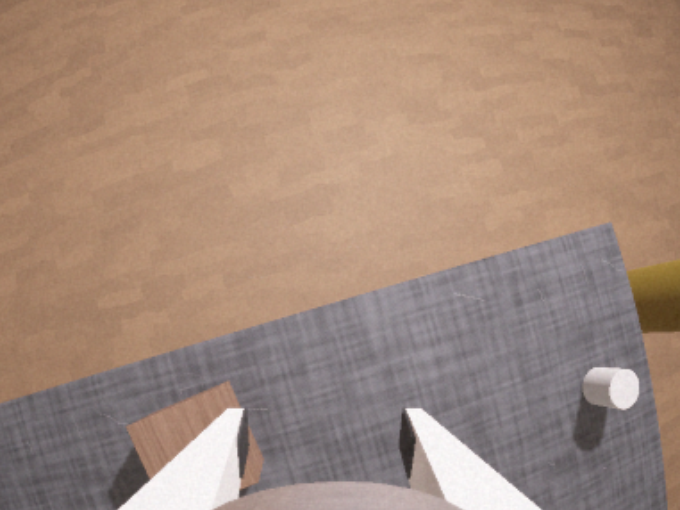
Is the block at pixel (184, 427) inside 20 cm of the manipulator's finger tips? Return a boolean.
True

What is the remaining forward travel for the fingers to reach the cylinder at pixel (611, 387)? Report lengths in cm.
12.5 cm

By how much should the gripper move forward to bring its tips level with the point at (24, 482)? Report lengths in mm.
114 mm

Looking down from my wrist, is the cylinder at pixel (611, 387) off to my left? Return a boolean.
False

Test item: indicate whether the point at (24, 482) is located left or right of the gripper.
Left

